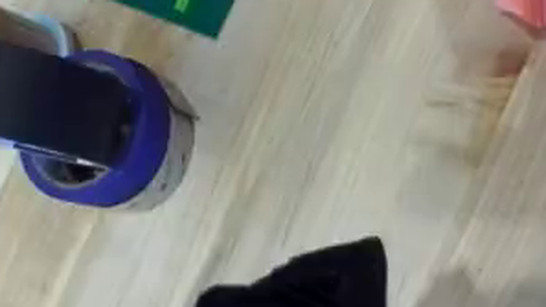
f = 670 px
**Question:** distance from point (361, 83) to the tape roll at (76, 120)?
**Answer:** About 16.3 centimeters apart.

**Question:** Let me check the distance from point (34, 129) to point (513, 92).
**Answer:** About 25.7 centimeters apart.

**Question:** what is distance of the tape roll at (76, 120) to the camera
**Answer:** It's roughly 38.1 centimeters from the lens.

